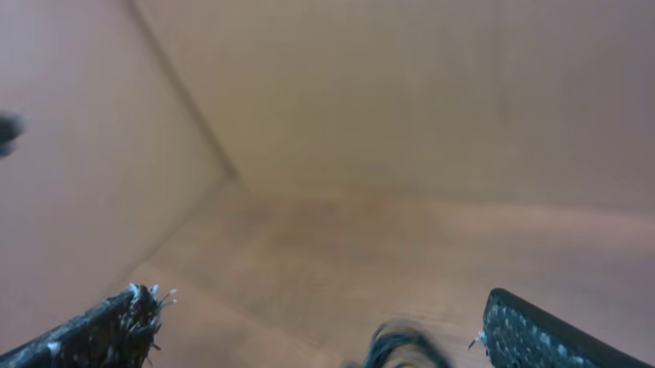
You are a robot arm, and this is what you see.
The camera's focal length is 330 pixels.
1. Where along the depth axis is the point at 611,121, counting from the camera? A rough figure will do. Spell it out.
Forty-four centimetres.
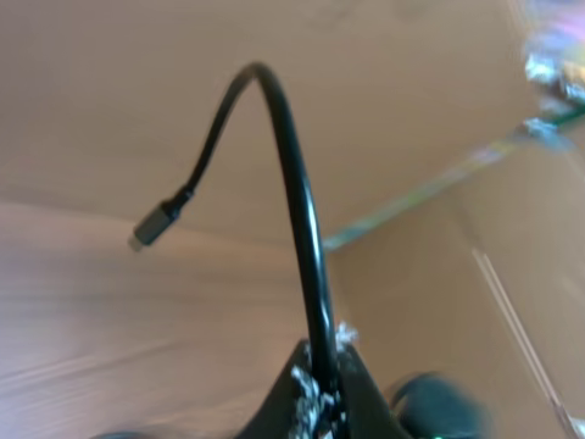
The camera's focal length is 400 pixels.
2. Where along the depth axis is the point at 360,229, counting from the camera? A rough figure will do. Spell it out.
One hundred twenty-three centimetres.
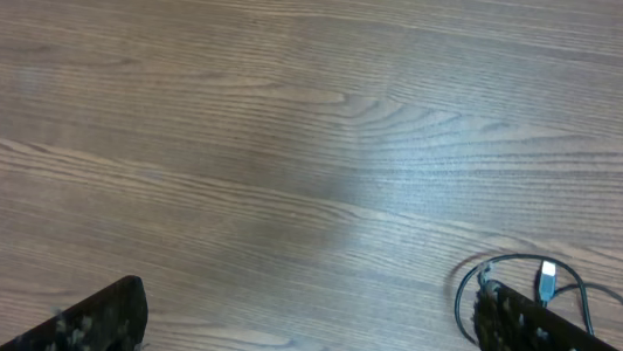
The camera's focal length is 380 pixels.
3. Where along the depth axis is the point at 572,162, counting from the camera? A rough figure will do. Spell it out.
Forty-two centimetres.
